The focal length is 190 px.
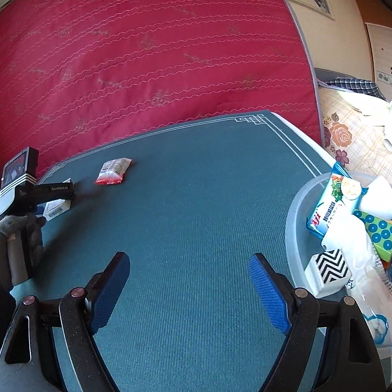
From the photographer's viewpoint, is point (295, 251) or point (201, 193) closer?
point (295, 251)

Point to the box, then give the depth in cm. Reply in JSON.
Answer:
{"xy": [57, 208], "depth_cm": 29.1}

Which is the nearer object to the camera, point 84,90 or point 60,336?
point 60,336

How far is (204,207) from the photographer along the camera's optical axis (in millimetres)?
242

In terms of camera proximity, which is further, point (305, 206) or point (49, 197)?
point (49, 197)

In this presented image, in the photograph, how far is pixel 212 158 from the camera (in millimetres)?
330

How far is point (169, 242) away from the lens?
0.209m

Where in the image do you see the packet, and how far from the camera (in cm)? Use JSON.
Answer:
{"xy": [112, 170], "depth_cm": 32.5}

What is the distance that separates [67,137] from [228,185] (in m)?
0.672

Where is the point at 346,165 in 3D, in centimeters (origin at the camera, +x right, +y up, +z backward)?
(69.9, 15.0, -64.7)

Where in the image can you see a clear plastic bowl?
(296,211)

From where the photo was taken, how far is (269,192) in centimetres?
23.8

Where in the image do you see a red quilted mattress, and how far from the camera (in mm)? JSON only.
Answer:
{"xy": [127, 66], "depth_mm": 502}

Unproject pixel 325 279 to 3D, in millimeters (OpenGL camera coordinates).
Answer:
(99, -60, -104)

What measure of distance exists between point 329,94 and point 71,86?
49.45 inches

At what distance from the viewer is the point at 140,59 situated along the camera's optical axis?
499mm

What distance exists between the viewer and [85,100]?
1.735 ft

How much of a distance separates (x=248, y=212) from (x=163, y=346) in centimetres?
17.6

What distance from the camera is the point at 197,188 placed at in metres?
0.275

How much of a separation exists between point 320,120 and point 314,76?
0.193 m

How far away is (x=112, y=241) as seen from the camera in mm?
225
